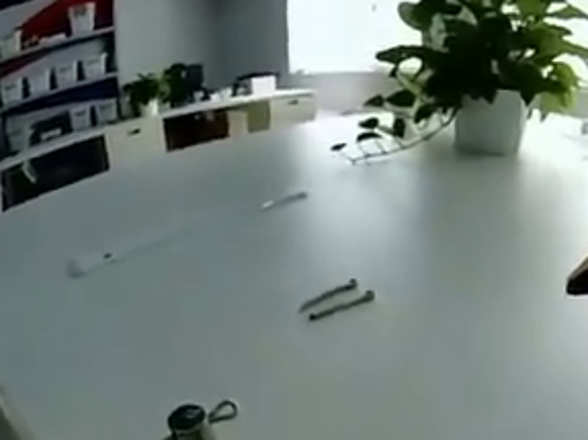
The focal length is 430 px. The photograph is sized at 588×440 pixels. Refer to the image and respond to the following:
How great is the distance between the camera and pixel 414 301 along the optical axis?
0.29 metres

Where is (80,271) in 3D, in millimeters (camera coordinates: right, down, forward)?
(-224, 40, 416)

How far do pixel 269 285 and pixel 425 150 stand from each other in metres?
0.55

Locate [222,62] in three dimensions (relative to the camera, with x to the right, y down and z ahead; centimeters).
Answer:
(-97.2, -208.1, 539.1)

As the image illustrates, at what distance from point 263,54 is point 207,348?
479.8 centimetres

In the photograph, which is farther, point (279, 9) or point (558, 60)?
point (279, 9)

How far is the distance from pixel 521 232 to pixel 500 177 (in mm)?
231

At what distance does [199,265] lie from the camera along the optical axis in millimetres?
387

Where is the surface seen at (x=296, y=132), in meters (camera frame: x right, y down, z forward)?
(0.000, -0.223, 1.086)

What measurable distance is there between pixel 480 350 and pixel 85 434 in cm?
23.6

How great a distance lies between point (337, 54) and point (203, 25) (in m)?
2.38

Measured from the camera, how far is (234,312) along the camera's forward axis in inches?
11.95

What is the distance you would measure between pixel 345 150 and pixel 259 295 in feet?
1.76

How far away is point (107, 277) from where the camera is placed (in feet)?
1.29

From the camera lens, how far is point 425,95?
720 mm

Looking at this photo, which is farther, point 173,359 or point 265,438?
point 173,359

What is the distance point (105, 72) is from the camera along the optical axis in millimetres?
4595

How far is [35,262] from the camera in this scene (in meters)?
0.47

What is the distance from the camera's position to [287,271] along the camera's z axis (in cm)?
35.5

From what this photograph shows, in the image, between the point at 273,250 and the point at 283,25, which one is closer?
the point at 273,250

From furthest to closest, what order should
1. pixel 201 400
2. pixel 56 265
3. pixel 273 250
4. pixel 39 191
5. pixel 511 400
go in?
1. pixel 39 191
2. pixel 56 265
3. pixel 273 250
4. pixel 201 400
5. pixel 511 400

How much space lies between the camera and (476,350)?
0.23m

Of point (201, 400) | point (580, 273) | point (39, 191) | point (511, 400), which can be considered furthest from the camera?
point (39, 191)
